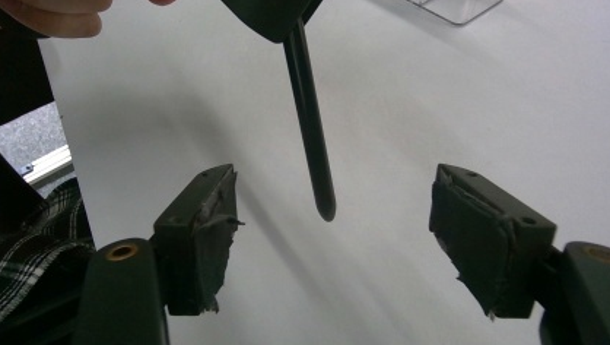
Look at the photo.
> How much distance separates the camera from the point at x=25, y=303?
21.7 cm
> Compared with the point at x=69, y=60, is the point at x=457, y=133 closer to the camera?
yes
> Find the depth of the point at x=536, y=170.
18.2 cm
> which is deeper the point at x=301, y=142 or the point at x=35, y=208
the point at x=35, y=208
